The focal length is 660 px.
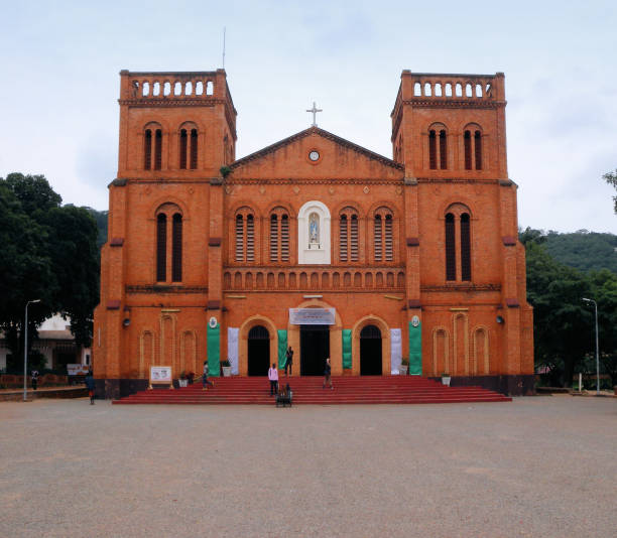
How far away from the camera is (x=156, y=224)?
35688 mm

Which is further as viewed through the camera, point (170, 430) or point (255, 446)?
point (170, 430)

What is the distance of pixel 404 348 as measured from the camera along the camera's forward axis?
34438mm

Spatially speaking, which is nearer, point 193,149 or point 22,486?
point 22,486

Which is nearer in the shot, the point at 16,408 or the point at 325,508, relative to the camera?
the point at 325,508

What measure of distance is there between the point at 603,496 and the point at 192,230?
28004 mm

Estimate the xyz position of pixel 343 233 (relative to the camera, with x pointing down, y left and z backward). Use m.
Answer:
(-1.95, -1.90, -35.75)

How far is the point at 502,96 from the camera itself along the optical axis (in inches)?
1437

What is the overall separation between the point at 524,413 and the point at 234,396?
1288 centimetres

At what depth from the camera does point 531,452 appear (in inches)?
571

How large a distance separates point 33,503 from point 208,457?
180 inches

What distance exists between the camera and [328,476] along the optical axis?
1200 centimetres

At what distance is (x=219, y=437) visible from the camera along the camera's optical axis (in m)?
17.3

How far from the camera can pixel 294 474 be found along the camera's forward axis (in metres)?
12.2

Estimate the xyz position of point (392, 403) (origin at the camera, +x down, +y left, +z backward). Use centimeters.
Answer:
(610, -381, -2969)

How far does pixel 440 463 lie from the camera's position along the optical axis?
13219mm

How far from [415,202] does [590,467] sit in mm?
23769

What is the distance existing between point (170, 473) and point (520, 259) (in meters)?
27.1

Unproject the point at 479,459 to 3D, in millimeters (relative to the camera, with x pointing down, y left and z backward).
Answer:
(3972, -3553, -13625)

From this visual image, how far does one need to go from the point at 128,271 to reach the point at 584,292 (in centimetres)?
2936

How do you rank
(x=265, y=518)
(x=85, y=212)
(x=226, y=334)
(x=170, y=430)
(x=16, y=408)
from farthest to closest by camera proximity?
(x=85, y=212) → (x=226, y=334) → (x=16, y=408) → (x=170, y=430) → (x=265, y=518)

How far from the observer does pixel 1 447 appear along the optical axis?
1571 centimetres

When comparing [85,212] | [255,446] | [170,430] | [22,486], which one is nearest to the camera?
[22,486]
